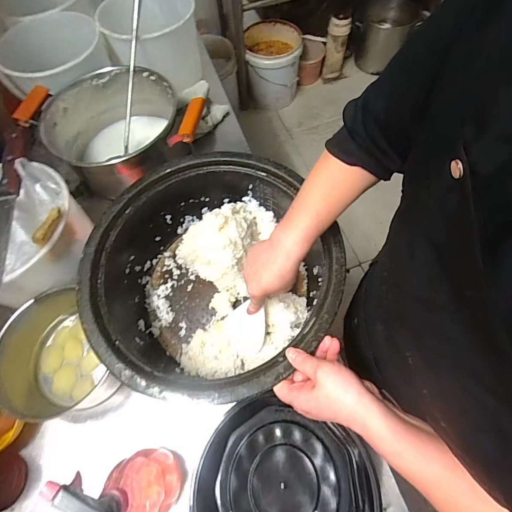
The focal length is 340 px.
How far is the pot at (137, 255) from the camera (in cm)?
52.7
